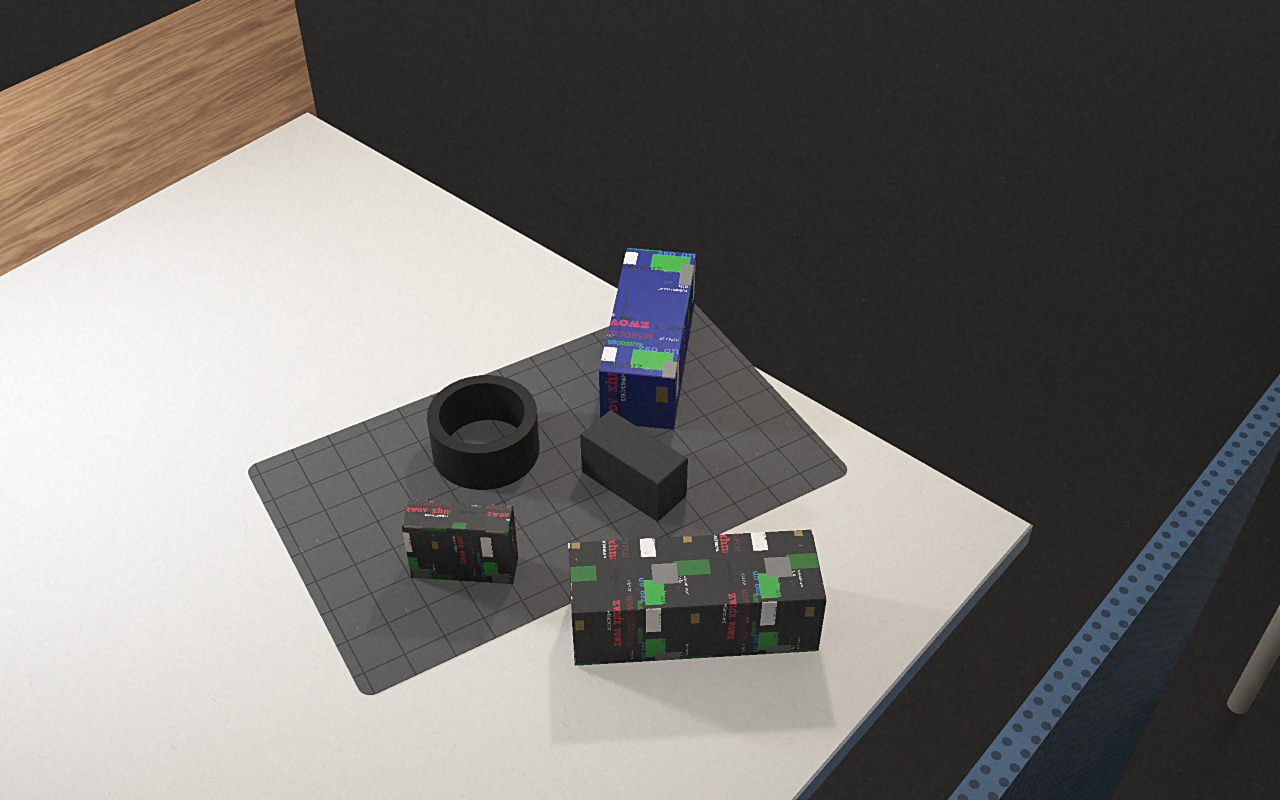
the surface at (604,413) vs the surface at (601,783) closest = surface at (601,783)
viewer distance to the surface at (109,371) (metres) = 1.32
the surface at (386,316) depth from viewpoint (metres) = 1.38
distance from camera to the box at (460,541) (metres) = 1.11
farther object (the surface at (575,502) | the surface at (1069,136)) = surface at (1069,136)
depth of the surface at (689,630) (metres) = 1.06
